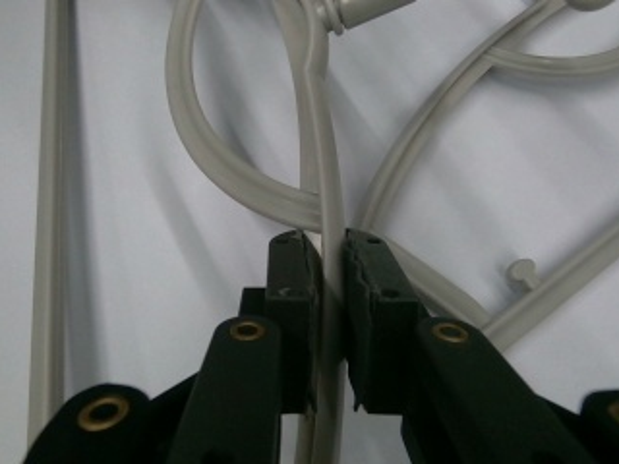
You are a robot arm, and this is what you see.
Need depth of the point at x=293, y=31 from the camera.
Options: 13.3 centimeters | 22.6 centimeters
13.3 centimeters
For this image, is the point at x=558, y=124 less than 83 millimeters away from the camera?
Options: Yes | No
No
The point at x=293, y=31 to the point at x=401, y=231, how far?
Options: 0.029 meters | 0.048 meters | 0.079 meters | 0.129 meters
0.079 meters
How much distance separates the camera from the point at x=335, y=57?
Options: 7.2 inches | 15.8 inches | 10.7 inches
7.2 inches
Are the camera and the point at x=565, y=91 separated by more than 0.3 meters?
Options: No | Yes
No
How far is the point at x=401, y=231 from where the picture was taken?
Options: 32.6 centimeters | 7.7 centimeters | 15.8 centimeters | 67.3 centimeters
15.8 centimeters
